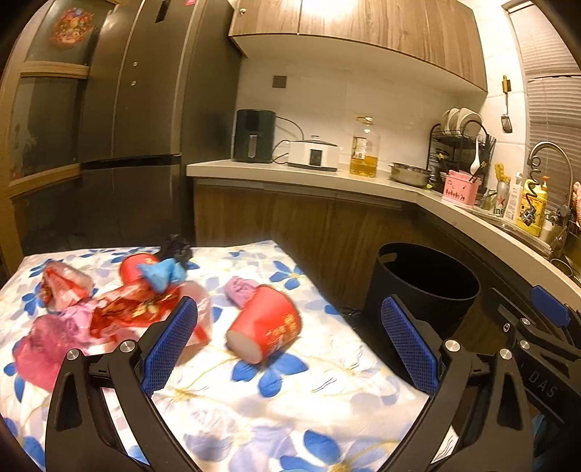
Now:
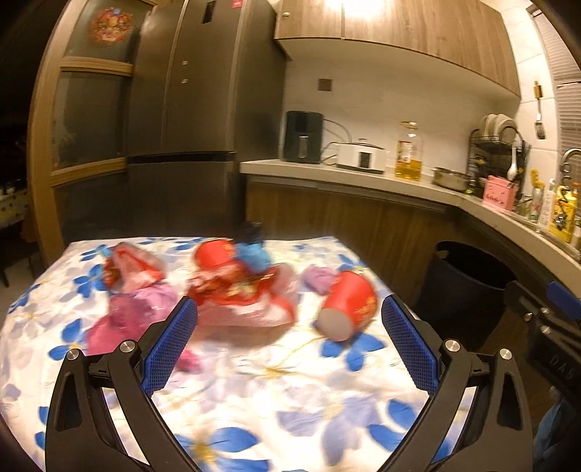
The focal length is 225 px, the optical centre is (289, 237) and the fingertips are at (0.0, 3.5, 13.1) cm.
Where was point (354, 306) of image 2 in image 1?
[266, 328]
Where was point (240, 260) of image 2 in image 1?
[145, 279]
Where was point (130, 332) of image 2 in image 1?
[48, 352]
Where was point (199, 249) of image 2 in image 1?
[122, 265]
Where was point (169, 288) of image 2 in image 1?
[93, 306]
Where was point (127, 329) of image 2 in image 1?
[45, 350]
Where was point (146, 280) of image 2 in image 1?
[73, 298]
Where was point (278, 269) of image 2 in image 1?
[180, 288]
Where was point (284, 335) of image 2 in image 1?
[196, 355]
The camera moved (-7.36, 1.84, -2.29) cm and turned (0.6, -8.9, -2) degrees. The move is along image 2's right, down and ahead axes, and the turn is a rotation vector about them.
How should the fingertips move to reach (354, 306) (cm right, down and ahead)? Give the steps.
In image 1: (266, 328)
Lens distortion: too large to triangulate
Depth by eye ≈ 25.3 cm
Right of the camera ≈ 7.8 cm
Down from the camera ≈ 8.3 cm
Offset = (right, down, depth) - fingertips = (7.8, 8.3, 25.3) - (0.0, 3.5, 13.1) = (7.8, 4.8, 12.2) cm
Would the fingertips close on that exact spot? no
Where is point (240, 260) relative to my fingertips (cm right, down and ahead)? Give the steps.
In image 1: (145, 279)
Lens distortion: too large to triangulate
Depth by eye ≈ 25.9 cm
Right of the camera = (x - centre x) · depth / focal length = (240 - 289) · 25.9 / 225 = -5.6 cm
Down from the camera = (y - centre y) · depth / focal length = (260 - 237) · 25.9 / 225 = 2.6 cm
Offset = (right, down, depth) - fingertips = (-5.6, 2.6, 25.9) - (0.0, 3.5, 13.1) = (-5.6, -0.9, 12.8) cm
Would the fingertips close on that exact spot? no
